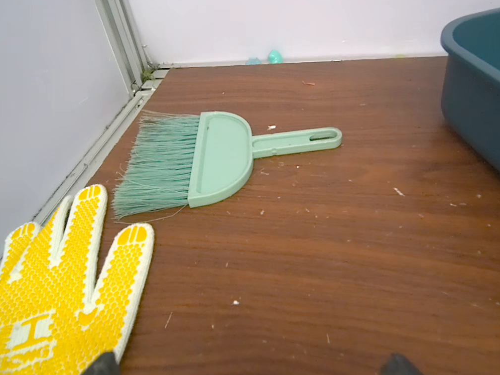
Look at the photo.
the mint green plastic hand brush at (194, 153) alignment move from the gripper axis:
left: 5 centimetres, then down: 4 centimetres
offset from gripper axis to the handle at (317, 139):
right: 7 centimetres, then down: 3 centimetres
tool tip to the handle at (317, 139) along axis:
23 centimetres
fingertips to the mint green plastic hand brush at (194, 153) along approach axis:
22 centimetres
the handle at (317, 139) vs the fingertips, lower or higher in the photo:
higher
